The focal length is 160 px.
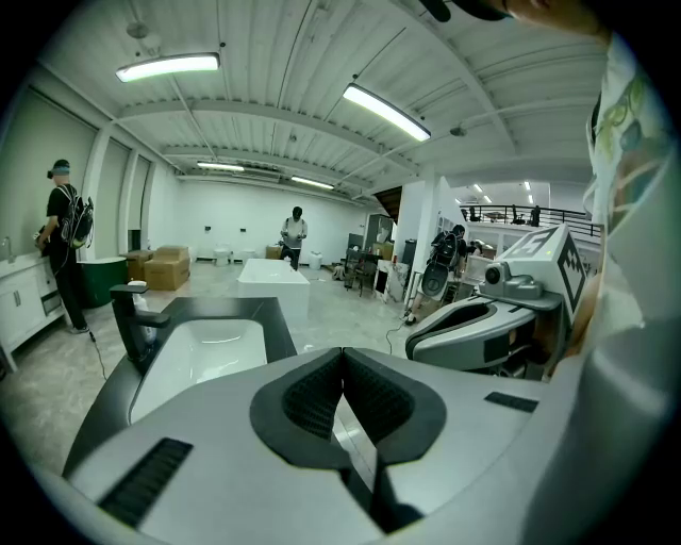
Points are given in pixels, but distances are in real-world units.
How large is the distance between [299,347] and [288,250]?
191.4cm

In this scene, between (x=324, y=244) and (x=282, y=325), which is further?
(x=324, y=244)

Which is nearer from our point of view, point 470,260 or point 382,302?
point 470,260

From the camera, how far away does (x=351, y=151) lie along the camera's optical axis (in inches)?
118.90

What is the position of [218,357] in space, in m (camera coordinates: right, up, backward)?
(-0.416, -0.299, -0.432)

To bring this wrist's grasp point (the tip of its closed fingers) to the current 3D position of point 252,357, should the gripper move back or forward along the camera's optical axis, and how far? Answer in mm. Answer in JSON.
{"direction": "forward", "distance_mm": 314}

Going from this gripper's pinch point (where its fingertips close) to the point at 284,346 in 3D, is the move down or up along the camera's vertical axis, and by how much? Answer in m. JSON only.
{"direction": "down", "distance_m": 0.174}

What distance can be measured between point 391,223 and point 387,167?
170.2 centimetres

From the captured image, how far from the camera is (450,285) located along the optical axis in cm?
253.5

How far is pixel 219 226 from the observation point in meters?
4.23

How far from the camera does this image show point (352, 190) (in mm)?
5103

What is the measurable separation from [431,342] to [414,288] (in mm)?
2970

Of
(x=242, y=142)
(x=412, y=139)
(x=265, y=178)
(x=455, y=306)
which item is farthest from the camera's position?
(x=265, y=178)

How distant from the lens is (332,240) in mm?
5610

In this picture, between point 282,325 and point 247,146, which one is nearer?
point 282,325

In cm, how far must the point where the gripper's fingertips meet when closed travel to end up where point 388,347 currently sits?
193.3

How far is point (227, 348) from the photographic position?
1.533 ft

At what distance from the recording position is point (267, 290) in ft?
5.36

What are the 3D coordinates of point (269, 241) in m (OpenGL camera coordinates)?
(-2.271, 0.929, -4.885)

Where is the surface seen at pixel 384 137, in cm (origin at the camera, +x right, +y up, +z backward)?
(80.1, 239.2, -236.8)

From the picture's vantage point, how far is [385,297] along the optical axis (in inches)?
121.27

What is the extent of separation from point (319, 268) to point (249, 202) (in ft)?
10.40

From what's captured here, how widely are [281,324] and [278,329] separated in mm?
35

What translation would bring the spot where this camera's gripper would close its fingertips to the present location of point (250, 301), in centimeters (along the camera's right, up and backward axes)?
(-42.0, -9.3, -56.5)

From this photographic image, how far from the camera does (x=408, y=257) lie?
3462mm

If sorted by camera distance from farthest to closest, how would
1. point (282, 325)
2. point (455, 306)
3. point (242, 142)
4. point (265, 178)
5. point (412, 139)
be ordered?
point (265, 178) → point (242, 142) → point (412, 139) → point (282, 325) → point (455, 306)

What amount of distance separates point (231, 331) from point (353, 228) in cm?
562.6
